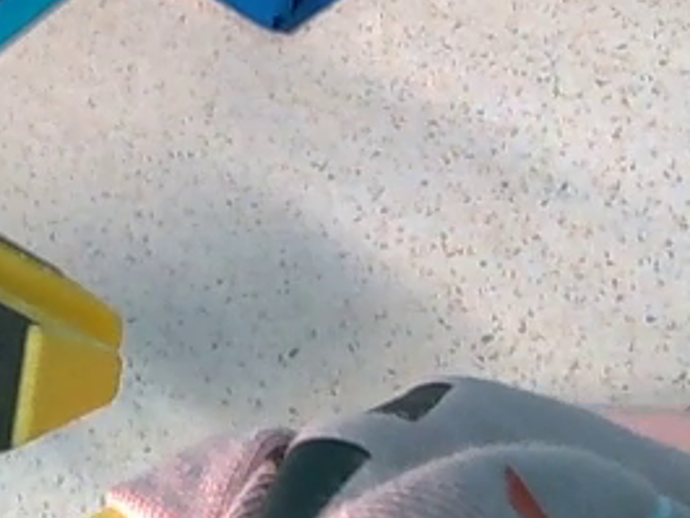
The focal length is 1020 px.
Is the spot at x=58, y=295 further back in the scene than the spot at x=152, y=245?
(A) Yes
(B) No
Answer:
B
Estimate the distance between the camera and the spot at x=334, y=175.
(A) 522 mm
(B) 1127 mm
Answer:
A
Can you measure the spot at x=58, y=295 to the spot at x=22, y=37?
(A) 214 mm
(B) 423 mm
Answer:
B
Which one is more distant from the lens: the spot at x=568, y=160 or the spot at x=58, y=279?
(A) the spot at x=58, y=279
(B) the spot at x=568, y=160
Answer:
B
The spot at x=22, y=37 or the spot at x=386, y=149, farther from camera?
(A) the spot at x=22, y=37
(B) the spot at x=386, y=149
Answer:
A
